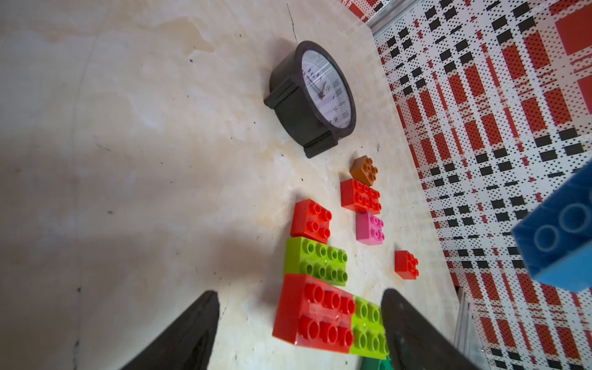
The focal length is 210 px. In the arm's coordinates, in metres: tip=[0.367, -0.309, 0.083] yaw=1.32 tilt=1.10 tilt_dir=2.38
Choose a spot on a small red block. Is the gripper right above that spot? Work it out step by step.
Small red block: pixel (405, 262)
Going straight down, the gripper lands at: (227, 295)
Error right in the picture ≈ 0.271 m
Error up in the picture ≈ 0.032 m
Picture right, in the arm's axes = (cos(yaw), sin(yaw)) = (cos(1.32), sin(1.32)) = (0.248, 0.969)
Picture up, in the arm's axes = (-sin(yaw), cos(yaw)) = (-0.969, 0.248)
Move = error right × picture right + error up × picture up = 0.271 × (0.248, 0.969) + 0.032 × (-0.969, 0.248) = (0.036, 0.271) m
New position = tip + move = (0.367, -0.309) + (0.036, 0.271) = (0.403, -0.038) m
Length of the move = √(0.036² + 0.271²) = 0.273 m
Lined up (within 0.02 m)? 0.273 ≥ 0.02, so no
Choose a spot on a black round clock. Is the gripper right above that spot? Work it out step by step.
Black round clock: pixel (307, 120)
Going straight down, the gripper lands at: (227, 295)
Error right in the picture ≈ 0.045 m
Error up in the picture ≈ 0.145 m
Picture right, in the arm's axes = (cos(yaw), sin(yaw)) = (cos(1.32), sin(1.32)) = (0.248, 0.969)
Picture up, in the arm's axes = (-sin(yaw), cos(yaw)) = (-0.969, 0.248)
Move = error right × picture right + error up × picture up = 0.045 × (0.248, 0.969) + 0.145 × (-0.969, 0.248) = (-0.129, 0.080) m
New position = tip + move = (0.367, -0.309) + (-0.129, 0.080) = (0.238, -0.229) m
Length of the move = √((-0.129)² + 0.080²) = 0.152 m
Lined up (within 0.02 m)? 0.152 ≥ 0.02, so no
